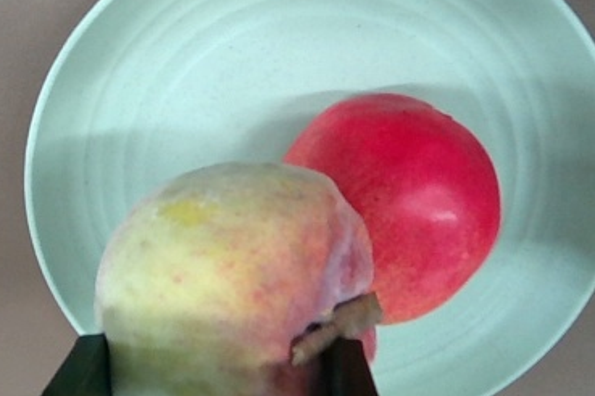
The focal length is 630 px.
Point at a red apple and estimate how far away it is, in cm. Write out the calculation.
Position in the image: (415, 198)
Edges: (350, 96), (463, 284)
Span in pixels = √((463 - 350)² + (284 - 96)²) = 219 px
Physical span ≈ 7.1 cm
Distance from the camera = focal length × physical span / span in pixels = 630 × 7.1 / 219 = 20.4 cm
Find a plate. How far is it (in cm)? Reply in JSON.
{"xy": [278, 18], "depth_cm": 23.2}
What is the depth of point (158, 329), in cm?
14.0
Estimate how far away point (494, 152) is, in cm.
24.8
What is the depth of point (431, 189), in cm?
18.6
